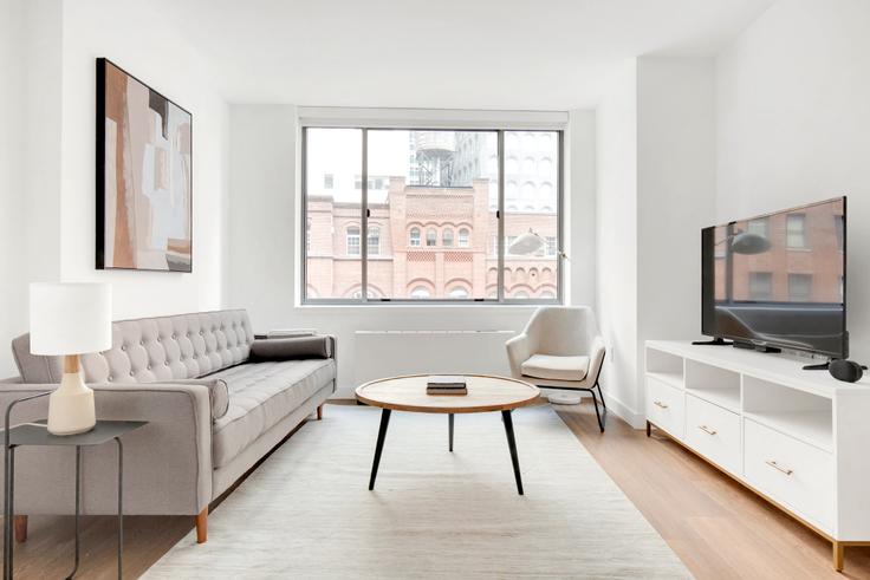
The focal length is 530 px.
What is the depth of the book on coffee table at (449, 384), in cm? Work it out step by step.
Edges: (426, 384), (467, 385)
True size ≈ 21.9 cm
Size in the image = √((467 − 426)² + (385 − 384)²) = 41 px
Depth = focal length × true size ÷ size in the image = 530 × 21.9 ÷ 41 = 283.1 cm
